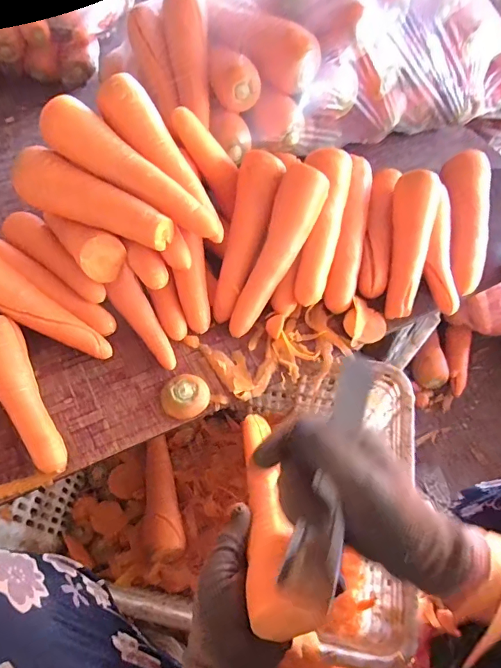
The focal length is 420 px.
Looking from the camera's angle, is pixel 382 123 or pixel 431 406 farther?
pixel 431 406

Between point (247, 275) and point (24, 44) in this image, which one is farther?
point (24, 44)

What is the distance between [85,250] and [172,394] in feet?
0.602

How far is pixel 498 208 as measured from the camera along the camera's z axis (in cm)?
66.2

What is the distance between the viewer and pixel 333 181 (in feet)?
1.804

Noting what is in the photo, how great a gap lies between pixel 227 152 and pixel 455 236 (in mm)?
321

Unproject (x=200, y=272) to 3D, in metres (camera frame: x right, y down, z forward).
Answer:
(-0.062, -0.071, 0.525)

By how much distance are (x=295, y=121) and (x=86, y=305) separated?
1.159ft

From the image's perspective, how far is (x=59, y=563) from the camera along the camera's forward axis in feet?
1.170

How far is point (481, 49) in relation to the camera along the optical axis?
0.637 metres

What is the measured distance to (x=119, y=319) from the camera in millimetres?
513

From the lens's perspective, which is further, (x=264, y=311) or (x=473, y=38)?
(x=473, y=38)

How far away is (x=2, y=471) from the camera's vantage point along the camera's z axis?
42.1 centimetres

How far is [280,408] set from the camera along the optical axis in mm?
718

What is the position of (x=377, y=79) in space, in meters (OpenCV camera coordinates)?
(0.162, -0.324, 0.599)

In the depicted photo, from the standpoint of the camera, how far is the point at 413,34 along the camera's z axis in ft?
1.962

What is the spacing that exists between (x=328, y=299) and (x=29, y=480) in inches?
15.92

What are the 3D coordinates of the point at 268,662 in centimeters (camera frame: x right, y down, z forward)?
(1.3, 24.4, 29.0)

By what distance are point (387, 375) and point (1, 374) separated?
1.535 ft

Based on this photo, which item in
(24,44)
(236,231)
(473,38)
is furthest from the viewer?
(24,44)

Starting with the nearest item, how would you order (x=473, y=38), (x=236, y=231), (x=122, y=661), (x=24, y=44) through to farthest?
1. (x=122, y=661)
2. (x=236, y=231)
3. (x=473, y=38)
4. (x=24, y=44)

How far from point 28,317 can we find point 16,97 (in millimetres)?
538

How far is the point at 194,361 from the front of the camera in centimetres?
51.1
